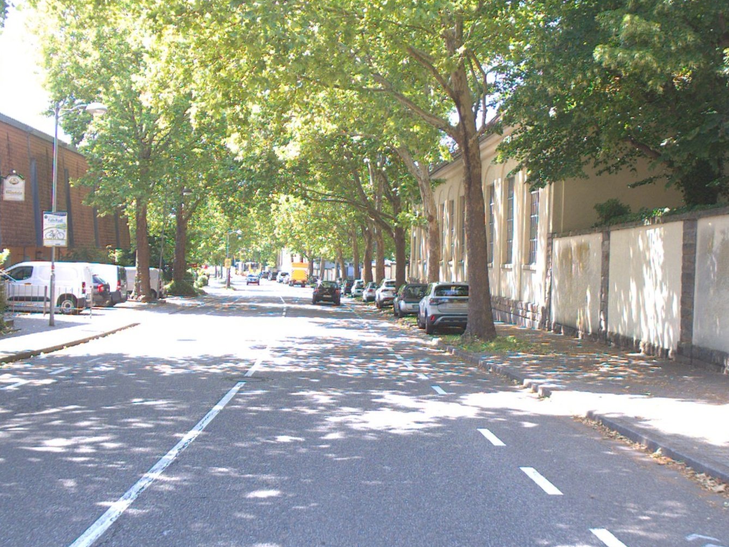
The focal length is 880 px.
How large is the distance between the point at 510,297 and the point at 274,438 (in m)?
25.8

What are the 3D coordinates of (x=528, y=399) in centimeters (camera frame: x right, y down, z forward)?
(219, 161, 1181)

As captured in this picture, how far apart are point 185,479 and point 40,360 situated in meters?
10.2

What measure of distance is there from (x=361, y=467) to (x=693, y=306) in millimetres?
11112

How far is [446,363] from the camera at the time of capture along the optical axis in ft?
56.8

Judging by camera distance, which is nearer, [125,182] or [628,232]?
[628,232]

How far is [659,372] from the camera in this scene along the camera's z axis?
1437 centimetres

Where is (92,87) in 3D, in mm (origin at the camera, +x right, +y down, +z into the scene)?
(-12744, -8282, 41230)

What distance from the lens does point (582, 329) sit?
2417 cm

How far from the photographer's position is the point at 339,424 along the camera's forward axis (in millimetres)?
9561

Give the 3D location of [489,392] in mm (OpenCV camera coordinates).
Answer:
(1774, 1608, 12489)

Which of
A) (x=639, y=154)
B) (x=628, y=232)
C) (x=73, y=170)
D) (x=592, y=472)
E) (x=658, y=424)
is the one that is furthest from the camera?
(x=73, y=170)

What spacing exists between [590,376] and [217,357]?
23.9 feet

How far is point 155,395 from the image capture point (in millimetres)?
11555

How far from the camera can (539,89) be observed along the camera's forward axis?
16.0 metres

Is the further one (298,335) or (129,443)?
(298,335)

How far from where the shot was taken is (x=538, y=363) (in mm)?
16012

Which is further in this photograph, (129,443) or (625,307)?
(625,307)

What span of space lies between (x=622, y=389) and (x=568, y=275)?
13794 millimetres

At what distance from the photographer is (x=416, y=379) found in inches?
555

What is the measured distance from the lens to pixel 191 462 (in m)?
7.32

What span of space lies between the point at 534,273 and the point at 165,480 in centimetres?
2498

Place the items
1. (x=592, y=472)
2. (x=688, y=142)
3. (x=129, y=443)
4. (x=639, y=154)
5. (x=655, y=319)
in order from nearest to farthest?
(x=592, y=472) → (x=129, y=443) → (x=688, y=142) → (x=655, y=319) → (x=639, y=154)
